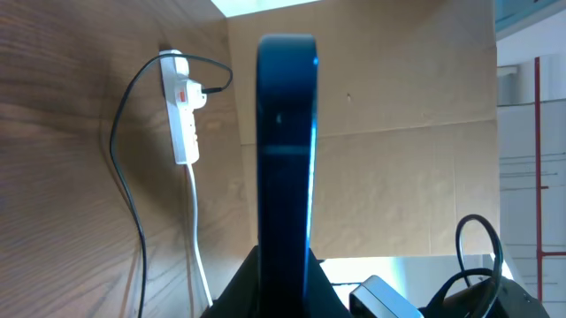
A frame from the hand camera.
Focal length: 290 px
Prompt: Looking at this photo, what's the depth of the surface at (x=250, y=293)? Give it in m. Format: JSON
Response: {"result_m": 0.063}

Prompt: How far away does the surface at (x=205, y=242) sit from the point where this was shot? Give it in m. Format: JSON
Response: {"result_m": 0.636}

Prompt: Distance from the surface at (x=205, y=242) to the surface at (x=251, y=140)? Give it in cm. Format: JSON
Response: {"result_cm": 42.0}

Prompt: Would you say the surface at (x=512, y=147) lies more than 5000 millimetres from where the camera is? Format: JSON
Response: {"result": false}

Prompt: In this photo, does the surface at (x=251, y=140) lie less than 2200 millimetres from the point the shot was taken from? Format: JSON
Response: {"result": true}

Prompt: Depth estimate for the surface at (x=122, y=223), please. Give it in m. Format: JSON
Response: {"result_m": 0.383}

